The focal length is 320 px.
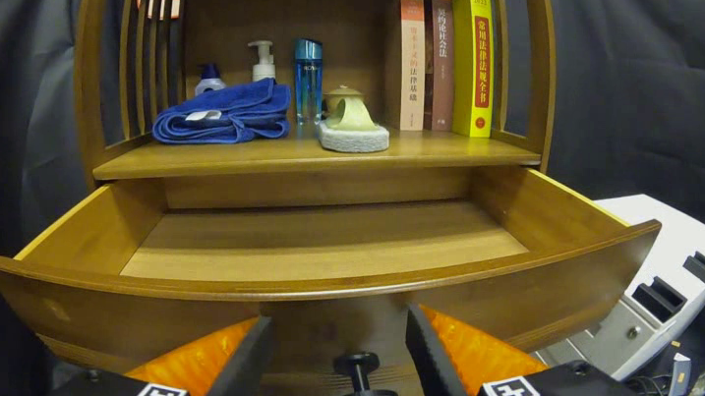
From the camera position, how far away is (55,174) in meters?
0.643

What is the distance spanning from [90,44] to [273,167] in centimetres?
27.8

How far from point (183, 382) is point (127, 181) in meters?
0.335

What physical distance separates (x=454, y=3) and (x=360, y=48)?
240 mm

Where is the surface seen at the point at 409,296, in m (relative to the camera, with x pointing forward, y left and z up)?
(0.149, -0.028, -0.055)

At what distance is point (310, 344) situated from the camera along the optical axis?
0.491ft

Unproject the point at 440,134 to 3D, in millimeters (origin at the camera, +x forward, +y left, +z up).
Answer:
(492, -142, 116)

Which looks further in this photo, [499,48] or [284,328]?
[499,48]

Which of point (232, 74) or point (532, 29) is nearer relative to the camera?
point (532, 29)

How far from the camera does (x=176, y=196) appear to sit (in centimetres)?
43.5

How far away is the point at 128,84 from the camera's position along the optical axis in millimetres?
333

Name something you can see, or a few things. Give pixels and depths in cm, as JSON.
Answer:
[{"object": "wooden countertop", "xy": [313, 153], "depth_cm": 33.8}]

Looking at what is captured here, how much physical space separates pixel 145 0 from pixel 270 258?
18.98 inches

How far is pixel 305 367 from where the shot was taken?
15.7 cm

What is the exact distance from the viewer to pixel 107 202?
10.71 inches

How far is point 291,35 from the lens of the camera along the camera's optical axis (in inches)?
22.57

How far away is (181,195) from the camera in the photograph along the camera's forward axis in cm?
43.5

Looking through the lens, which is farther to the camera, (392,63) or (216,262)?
(392,63)
